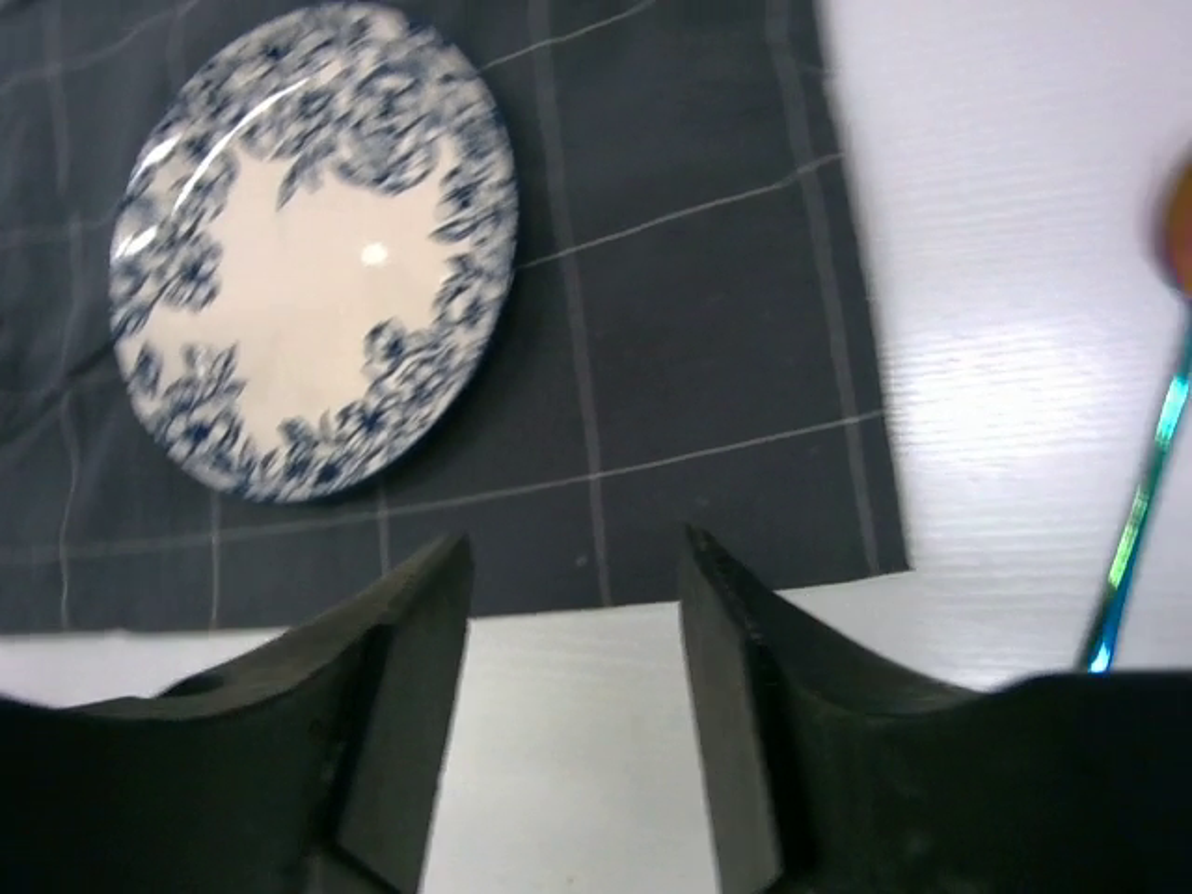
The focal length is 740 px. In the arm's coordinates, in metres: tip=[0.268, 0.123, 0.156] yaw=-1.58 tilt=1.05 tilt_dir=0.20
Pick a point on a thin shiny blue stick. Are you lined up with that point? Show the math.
Thin shiny blue stick: pixel (1137, 522)
Going straight down, the gripper lands at: (711, 547)
Error right in the image ≈ 0.134 m
Error up in the image ≈ 0.005 m
Image right, in the arm's axes = (cos(yaw), sin(yaw)) = (cos(-1.58), sin(-1.58)) = (-0.009, -1.000)
Image up, in the arm's axes = (-sin(yaw), cos(yaw)) = (1.000, -0.009)
Move = error right × image right + error up × image up = 0.134 × (-0.009, -1.000) + 0.005 × (1.000, -0.009) = (0.004, -0.134) m
New position = tip + move = (0.268, 0.123) + (0.004, -0.134) = (0.272, -0.011) m
Distance to move = √(0.004² + (-0.134)²) = 0.134 m
Lined up (within 0.02 m)? 0.134 ≥ 0.02, so no
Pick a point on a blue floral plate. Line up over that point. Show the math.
Blue floral plate: pixel (308, 243)
Going straight down, the gripper lands at: (711, 547)
Error right in the image ≈ -0.175 m
Error up in the image ≈ 0.138 m
Image right, in the arm's axes = (cos(yaw), sin(yaw)) = (cos(-1.58), sin(-1.58)) = (-0.009, -1.000)
Image up, in the arm's axes = (-sin(yaw), cos(yaw)) = (1.000, -0.009)
Move = error right × image right + error up × image up = -0.175 × (-0.009, -1.000) + 0.138 × (1.000, -0.009) = (0.140, 0.174) m
New position = tip + move = (0.268, 0.123) + (0.140, 0.174) = (0.408, 0.297) m
Distance to move = √(0.140² + 0.174²) = 0.223 m
Already lined up (within 0.02 m)? 0.223 ≥ 0.02, so no
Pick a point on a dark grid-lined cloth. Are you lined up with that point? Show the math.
Dark grid-lined cloth: pixel (693, 373)
Going straight down, the gripper lands at: (711, 547)
Error right in the image ≈ -0.003 m
Error up in the image ≈ 0.064 m
Image right, in the arm's axes = (cos(yaw), sin(yaw)) = (cos(-1.58), sin(-1.58)) = (-0.009, -1.000)
Image up, in the arm's axes = (-sin(yaw), cos(yaw)) = (1.000, -0.009)
Move = error right × image right + error up × image up = -0.003 × (-0.009, -1.000) + 0.064 × (1.000, -0.009) = (0.064, 0.002) m
New position = tip + move = (0.268, 0.123) + (0.064, 0.002) = (0.332, 0.125) m
Distance to move = √(0.064² + 0.002²) = 0.064 m
Lined up (within 0.02 m)? 0.064 ≥ 0.02, so no
